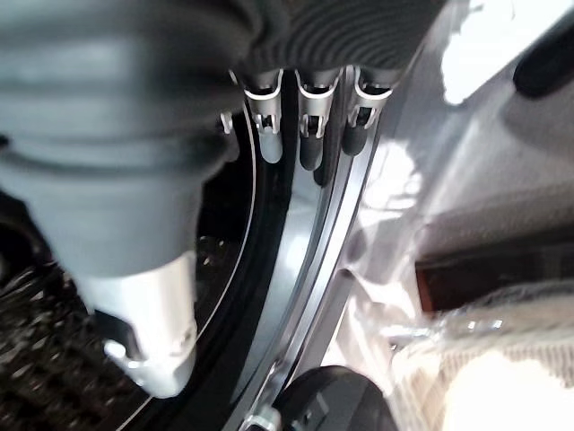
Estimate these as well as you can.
(1) Depth check: which is nearer the camera, pixel (407, 25) or pixel (307, 119)?
Solution: pixel (407, 25)
(2) What is the distance between the camera and pixel (186, 177) (centimeters)?
Solution: 5.4
(3) Is pixel (122, 291) further back in the scene than pixel (331, 76)?
Solution: No.
(4) quick q: pixel (433, 171) farther from cam than pixel (355, 93)?
Solution: Yes.
